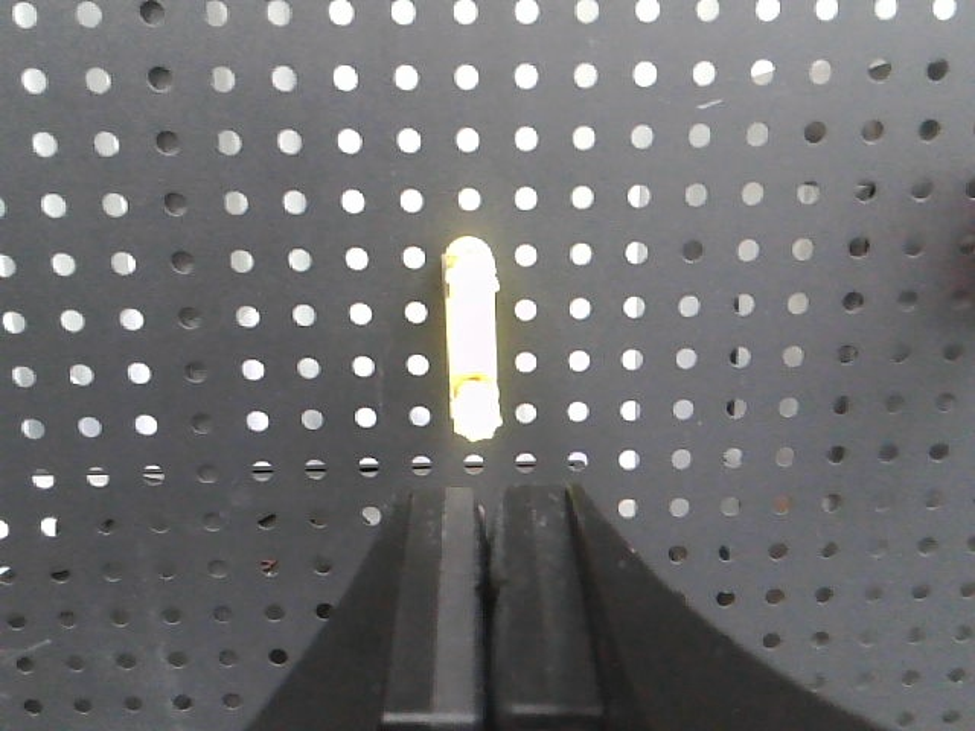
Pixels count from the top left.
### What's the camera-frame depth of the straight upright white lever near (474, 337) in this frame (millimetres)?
Around 203 mm.

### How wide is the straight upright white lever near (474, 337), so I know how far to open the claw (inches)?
Roughly 0.5 in.

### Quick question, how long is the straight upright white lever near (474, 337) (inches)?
Roughly 2.3 in at its longest.

